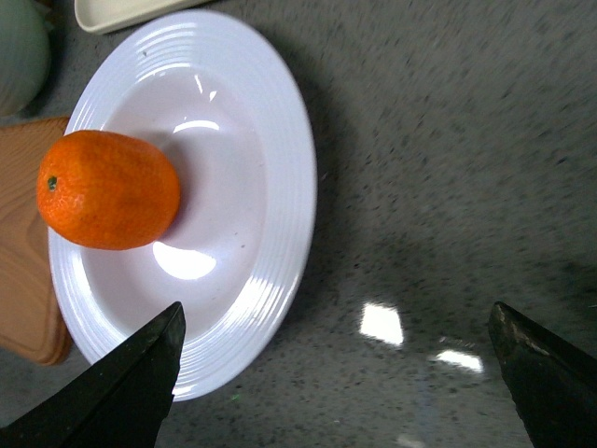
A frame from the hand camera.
- Which way should I jog the tool to line it up with the plate at (196, 84), left or right?
- left
- Where's the orange relative to the claw, left or right?
- left
- Determine if the end effector, advanced 6.5 cm along its pointing direction, would still be short of the plate at (196, 84).
- yes
- Determine the axial distance between the fingertips and the orange. Give it in cm.
- about 10.3 cm
